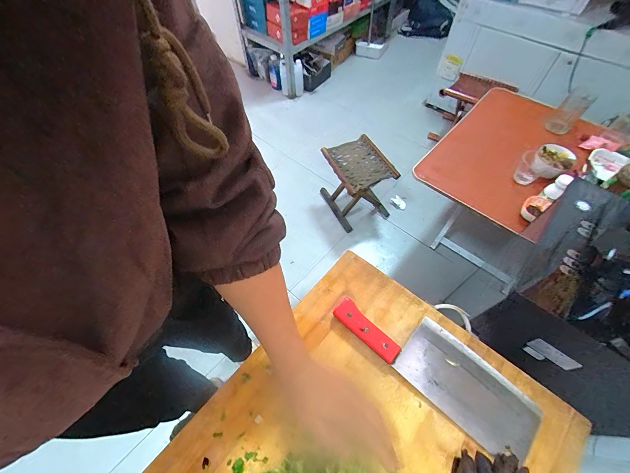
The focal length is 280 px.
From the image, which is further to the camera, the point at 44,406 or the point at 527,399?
the point at 527,399

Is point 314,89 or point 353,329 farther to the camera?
point 314,89

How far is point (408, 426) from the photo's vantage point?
0.338 meters

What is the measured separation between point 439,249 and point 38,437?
1.330 m

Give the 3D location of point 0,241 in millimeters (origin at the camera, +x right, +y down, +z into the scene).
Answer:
(-143, 2, 129)

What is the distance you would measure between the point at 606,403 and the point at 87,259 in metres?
0.736

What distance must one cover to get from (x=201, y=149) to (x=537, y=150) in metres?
1.115

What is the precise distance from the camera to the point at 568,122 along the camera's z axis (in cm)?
102.1

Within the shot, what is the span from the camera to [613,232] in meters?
0.571

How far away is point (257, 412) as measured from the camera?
1.137 ft

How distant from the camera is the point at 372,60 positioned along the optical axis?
2.141 meters

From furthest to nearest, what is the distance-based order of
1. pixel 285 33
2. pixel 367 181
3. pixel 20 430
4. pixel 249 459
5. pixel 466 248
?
1. pixel 285 33
2. pixel 466 248
3. pixel 367 181
4. pixel 249 459
5. pixel 20 430

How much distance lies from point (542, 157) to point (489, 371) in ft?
2.935

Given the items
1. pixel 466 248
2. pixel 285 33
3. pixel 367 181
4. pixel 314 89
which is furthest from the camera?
pixel 314 89

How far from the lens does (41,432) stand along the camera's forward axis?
158 mm

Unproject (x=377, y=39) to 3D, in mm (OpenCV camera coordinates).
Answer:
(469, -1476, 2124)

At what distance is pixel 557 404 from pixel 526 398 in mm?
36

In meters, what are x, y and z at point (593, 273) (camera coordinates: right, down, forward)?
(0.572, 0.076, 0.584)

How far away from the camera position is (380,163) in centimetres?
118.7

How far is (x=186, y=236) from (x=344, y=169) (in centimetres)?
106.1

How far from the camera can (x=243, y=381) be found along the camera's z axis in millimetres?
368

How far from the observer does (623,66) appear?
1496mm

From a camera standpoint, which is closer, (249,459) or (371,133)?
(249,459)
